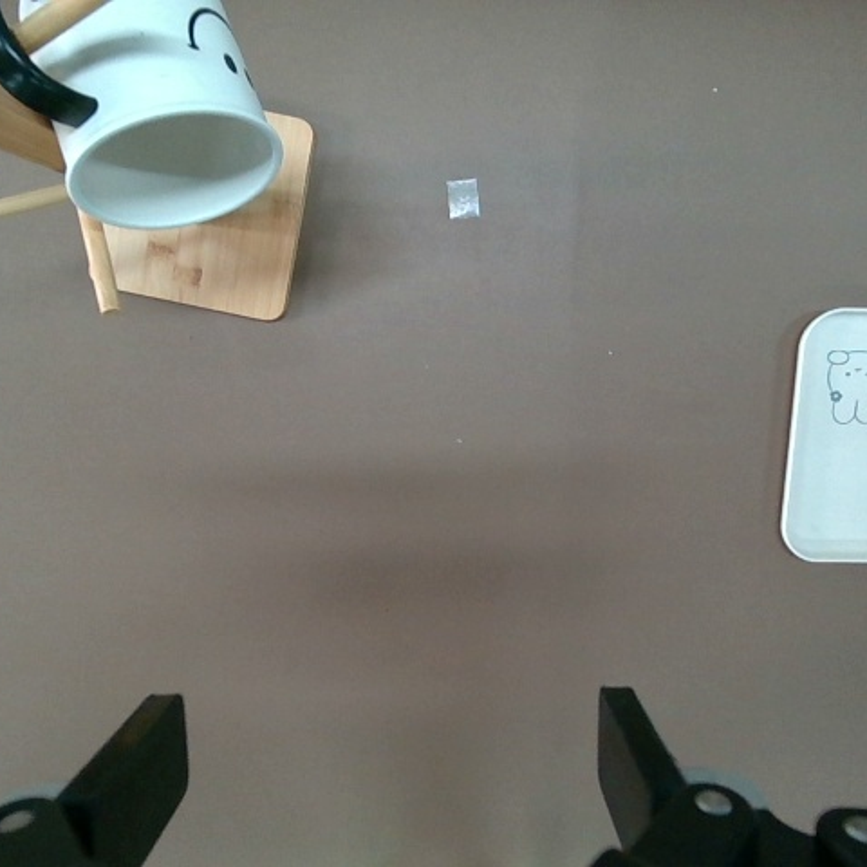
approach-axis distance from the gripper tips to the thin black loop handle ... 0.10 m
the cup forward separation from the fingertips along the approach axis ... 0.13 m
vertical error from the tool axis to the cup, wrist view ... up by 0.19 m
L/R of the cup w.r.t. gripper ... left
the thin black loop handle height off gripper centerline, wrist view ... up by 0.19 m
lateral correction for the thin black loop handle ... left
